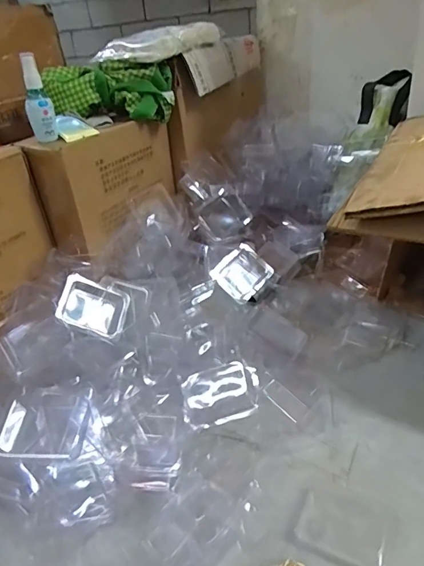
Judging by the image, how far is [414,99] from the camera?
802 millimetres

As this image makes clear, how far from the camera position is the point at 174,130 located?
0.84 m

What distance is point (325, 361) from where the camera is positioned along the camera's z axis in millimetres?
575

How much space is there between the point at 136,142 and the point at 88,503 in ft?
1.96

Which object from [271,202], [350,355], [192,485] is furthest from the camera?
[271,202]

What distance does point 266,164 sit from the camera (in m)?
0.87

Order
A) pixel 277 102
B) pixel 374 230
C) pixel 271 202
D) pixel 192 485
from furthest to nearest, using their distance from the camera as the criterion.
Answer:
1. pixel 277 102
2. pixel 271 202
3. pixel 374 230
4. pixel 192 485

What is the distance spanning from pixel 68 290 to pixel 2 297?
0.435 feet

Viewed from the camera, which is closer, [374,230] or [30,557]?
[30,557]

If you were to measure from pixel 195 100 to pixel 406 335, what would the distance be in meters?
0.59

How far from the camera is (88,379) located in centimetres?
55.4

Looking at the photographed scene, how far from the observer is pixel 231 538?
15.50 inches

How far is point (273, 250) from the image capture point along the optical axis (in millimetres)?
757

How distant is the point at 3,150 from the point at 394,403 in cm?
64.3

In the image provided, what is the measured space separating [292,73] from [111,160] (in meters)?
0.54

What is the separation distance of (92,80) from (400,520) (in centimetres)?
78.3

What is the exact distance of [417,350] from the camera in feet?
1.93

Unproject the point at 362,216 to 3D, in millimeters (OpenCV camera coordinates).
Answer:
(176, -78, 501)

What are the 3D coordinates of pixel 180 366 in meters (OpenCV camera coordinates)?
(-0.046, 0.124, 0.632)

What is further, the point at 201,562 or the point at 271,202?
the point at 271,202

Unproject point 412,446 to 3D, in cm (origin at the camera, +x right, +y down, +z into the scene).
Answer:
(21.5, 17.4, 45.6)

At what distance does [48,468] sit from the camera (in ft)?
1.48

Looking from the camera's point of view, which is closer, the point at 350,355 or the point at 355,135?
the point at 350,355
